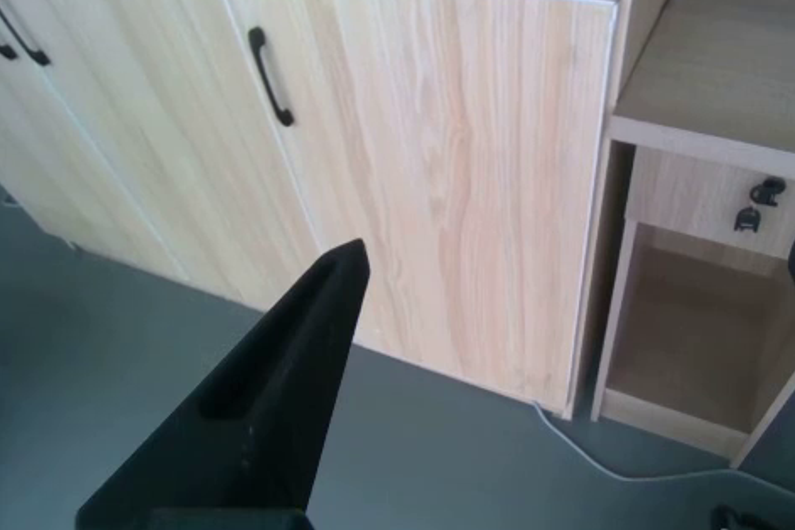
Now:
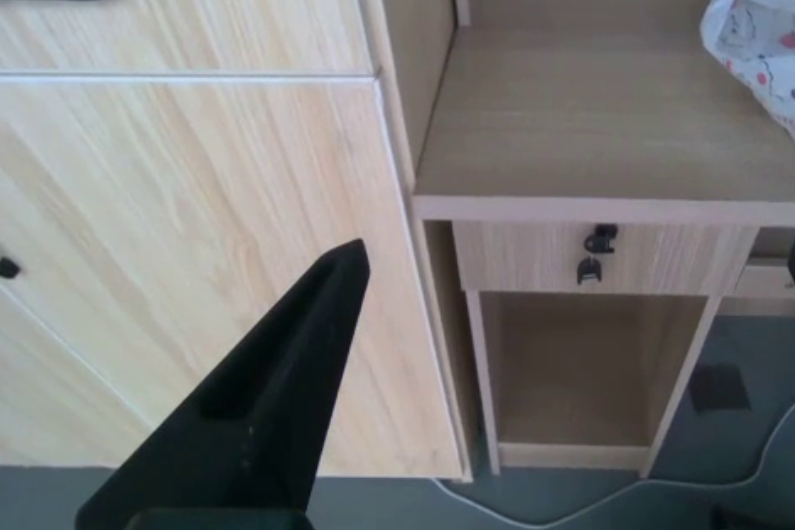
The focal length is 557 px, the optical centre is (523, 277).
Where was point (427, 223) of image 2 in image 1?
[614, 144]
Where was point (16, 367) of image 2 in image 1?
[254, 208]
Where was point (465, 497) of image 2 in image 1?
[561, 431]
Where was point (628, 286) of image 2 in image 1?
[781, 244]
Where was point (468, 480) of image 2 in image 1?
[567, 417]
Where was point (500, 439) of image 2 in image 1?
[608, 385]
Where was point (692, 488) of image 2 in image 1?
[781, 493]
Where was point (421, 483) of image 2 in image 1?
[526, 408]
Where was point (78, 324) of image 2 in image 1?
[311, 180]
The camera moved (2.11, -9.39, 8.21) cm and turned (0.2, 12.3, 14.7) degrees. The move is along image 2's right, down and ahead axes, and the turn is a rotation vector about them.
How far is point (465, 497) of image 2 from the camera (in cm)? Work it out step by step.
In image 1: (561, 431)
Lens distortion: small
With the camera's turn undone = (561, 431) rotated by (-0.2, -12.3, -14.7) degrees = (481, 434)
Parallax in y = 434 - 497 = -63 px
Pixels from centre = 434 - 277 = 157 px
Depth = (focal length * move down - pixels from centre * move ahead) / parallax = (557 * (-9.39) - 157 * 8.21) / (-63) = (-5230.23 - 1288.97) / (-63) = -6519.2 / (-63) = 103.5 cm
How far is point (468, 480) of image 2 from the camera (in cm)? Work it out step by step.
In image 1: (567, 417)
Lens distortion: small
With the camera's turn undone = (567, 417) rotated by (-0.2, -12.3, -14.7) degrees = (483, 418)
Parallax in y = 418 - 480 = -62 px
Pixels from centre = 418 - 277 = 141 px
Depth = (focal length * move down - pixels from centre * move ahead) / parallax = (557 * (-9.39) - 141 * 8.21) / (-62) = (-5230.23 - 1157.61) / (-62) = -6387.84 / (-62) = 103.0 cm
